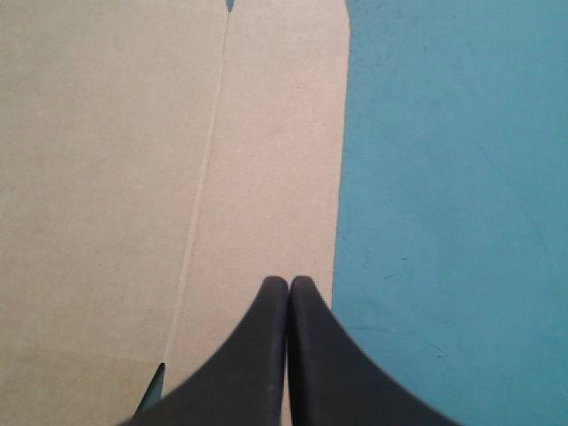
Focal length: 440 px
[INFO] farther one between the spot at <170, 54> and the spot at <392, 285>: spot at <170, 54>
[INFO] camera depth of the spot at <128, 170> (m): 0.318
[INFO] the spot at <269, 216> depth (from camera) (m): 0.312
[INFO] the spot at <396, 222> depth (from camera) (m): 0.314
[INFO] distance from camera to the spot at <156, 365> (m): 0.276
